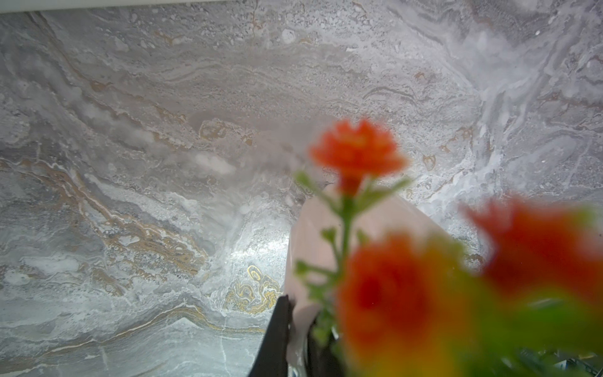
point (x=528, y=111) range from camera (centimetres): 21
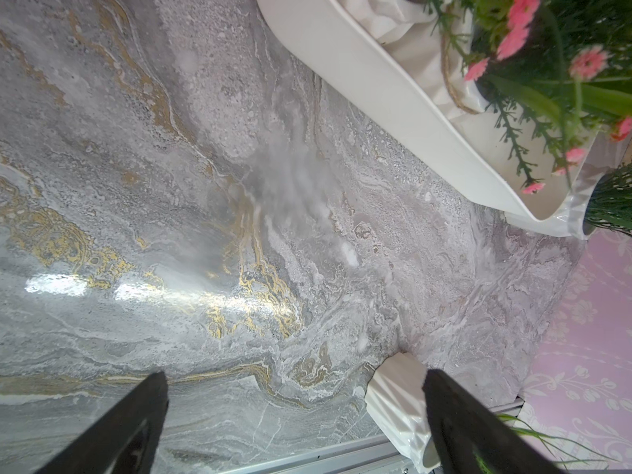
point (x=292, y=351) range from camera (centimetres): 26
